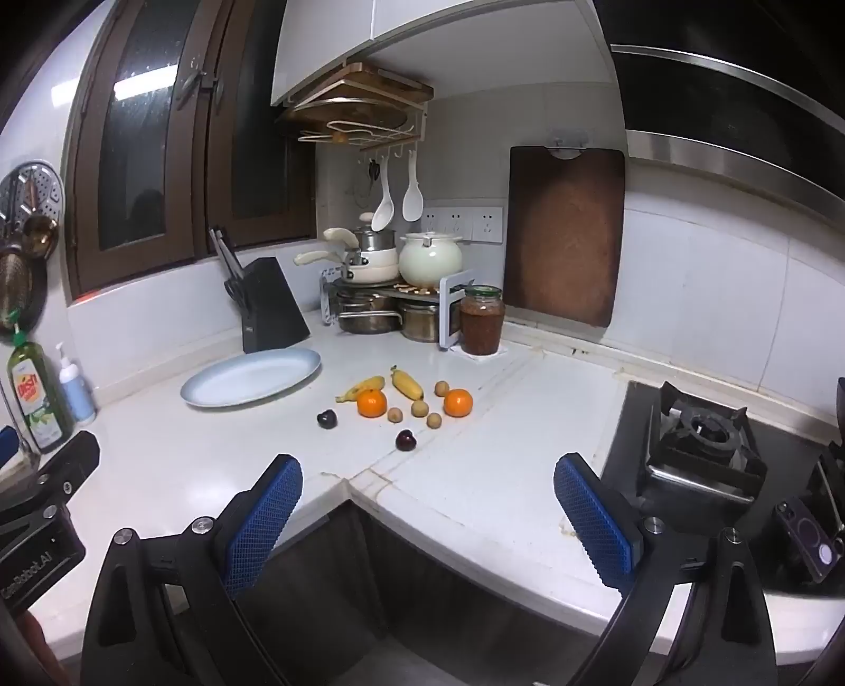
- What's the as-the-crow-flies distance from the jar located at (482, 308) to the black knife block located at (271, 317) in inches? Number only.
= 19.4
- How long do you think the jar located at (482, 308) is in inches? Number only.
= 6.0
- How wide must the gripper open to fit around the jar located at (482, 308) in inches? Number only.
= 3.7
